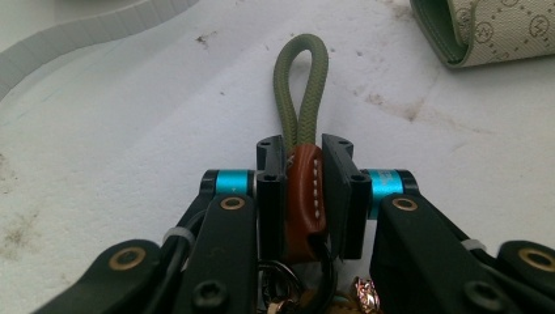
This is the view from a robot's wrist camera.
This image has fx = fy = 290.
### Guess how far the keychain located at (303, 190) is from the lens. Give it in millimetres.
Approximately 88 mm

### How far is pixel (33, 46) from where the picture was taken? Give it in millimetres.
Approximately 156 mm

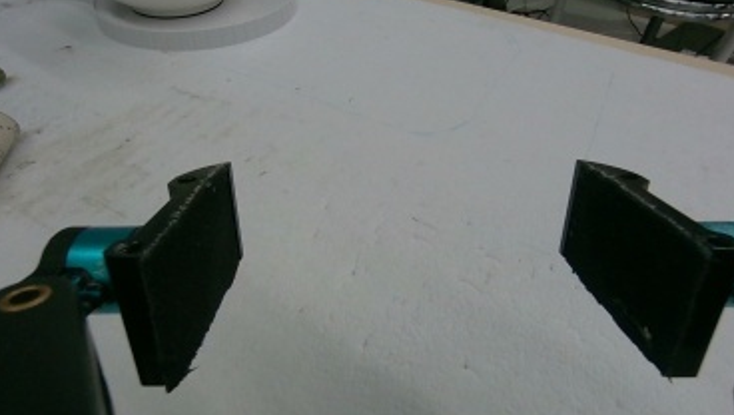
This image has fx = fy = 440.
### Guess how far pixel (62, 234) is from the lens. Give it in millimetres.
Approximately 83 mm

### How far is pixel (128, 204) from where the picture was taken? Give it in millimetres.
Approximately 211 mm

